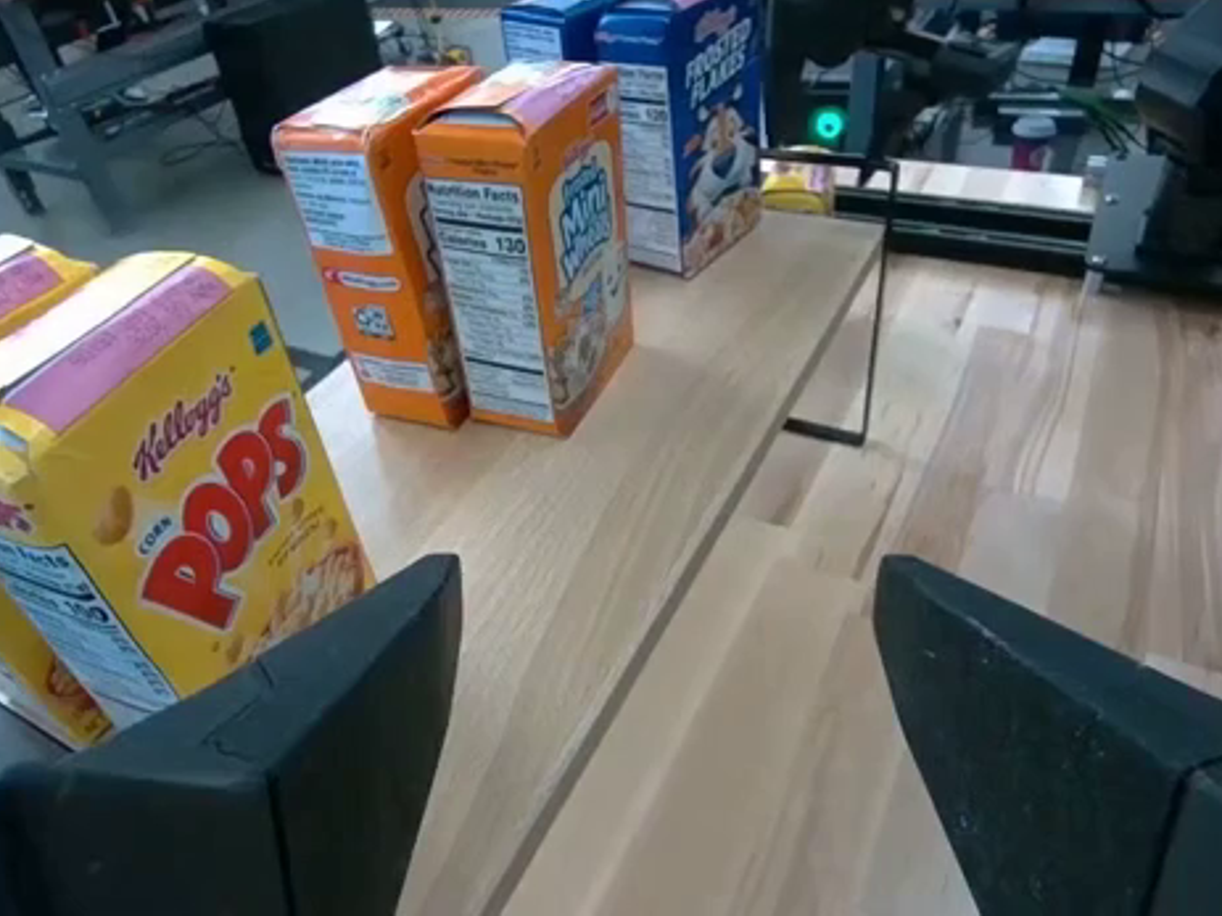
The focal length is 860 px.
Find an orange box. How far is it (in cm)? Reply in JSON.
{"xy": [518, 146], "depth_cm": 25.8}
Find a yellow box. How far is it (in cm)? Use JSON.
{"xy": [112, 450], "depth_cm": 17.4}
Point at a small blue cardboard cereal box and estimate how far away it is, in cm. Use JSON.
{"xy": [682, 32], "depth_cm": 34.2}
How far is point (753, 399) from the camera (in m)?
0.340
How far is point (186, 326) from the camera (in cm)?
18.9
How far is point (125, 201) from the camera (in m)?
3.325
